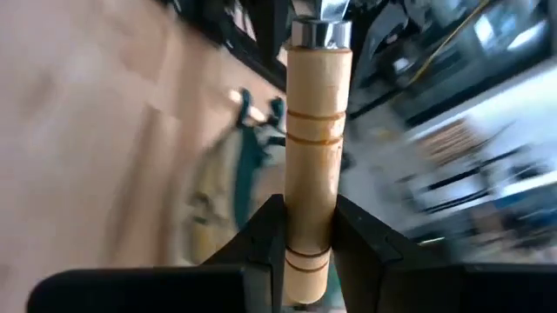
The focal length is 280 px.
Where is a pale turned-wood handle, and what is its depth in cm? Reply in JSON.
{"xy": [318, 82], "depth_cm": 7.4}
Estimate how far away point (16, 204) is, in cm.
21.8
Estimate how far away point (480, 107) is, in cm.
382.8
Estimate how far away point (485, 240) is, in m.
2.723
